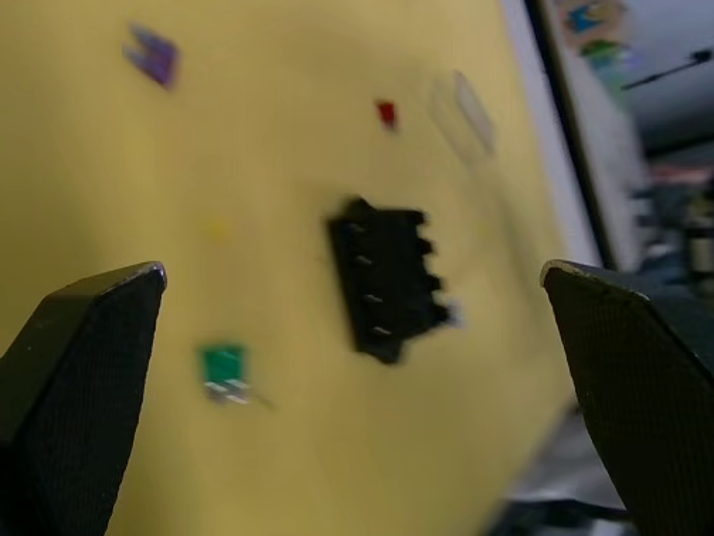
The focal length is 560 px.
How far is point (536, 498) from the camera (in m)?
0.379
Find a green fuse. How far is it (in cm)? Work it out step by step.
Pixel: (223, 359)
Opposite edges: (222, 345), (226, 399)
Apparent size = √((226 − 222)² + (399 − 345)²) = 54 px
Real size ≈ 1.9 cm
Distance from the camera = focal length × real size / apparent size = 560 × 1.9 / 54 = 19.7 cm
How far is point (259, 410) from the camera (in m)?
0.209
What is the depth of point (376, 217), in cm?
25.8
